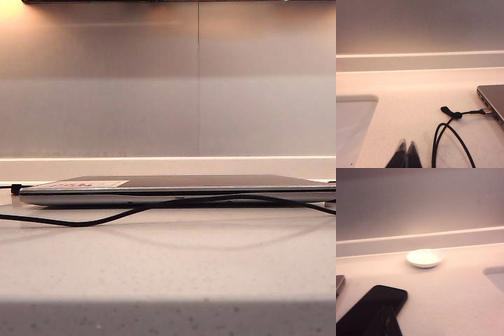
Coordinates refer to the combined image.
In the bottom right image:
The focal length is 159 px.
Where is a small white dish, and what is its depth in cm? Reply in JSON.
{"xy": [425, 258], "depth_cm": 45.9}
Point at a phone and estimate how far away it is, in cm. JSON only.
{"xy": [372, 308], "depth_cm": 27.6}
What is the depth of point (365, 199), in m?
0.484
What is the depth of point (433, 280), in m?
0.363
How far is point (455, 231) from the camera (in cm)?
52.7
